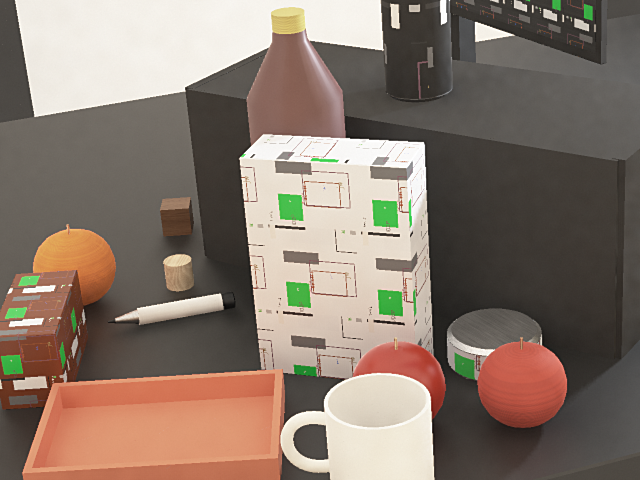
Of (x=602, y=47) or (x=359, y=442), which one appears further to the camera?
(x=602, y=47)

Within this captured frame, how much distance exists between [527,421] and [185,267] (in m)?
0.445

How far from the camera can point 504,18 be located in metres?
1.680

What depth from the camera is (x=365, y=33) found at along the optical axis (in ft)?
12.775

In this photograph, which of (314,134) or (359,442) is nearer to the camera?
(359,442)

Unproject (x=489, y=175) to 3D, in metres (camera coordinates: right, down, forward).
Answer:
(0.153, -0.058, 1.265)

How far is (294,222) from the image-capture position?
121.3cm

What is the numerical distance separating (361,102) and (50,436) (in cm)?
43.9

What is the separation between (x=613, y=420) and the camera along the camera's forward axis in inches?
46.25

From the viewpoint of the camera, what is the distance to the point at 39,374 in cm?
124.7

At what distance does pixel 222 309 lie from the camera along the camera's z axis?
140.3cm

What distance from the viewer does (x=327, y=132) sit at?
1.257 meters

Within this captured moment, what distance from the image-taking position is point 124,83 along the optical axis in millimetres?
3784

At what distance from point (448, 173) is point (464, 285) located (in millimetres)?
114

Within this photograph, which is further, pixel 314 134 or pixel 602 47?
pixel 602 47

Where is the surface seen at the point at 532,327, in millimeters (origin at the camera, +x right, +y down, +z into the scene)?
(191, 79, 1258)

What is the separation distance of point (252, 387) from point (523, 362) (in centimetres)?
24.8
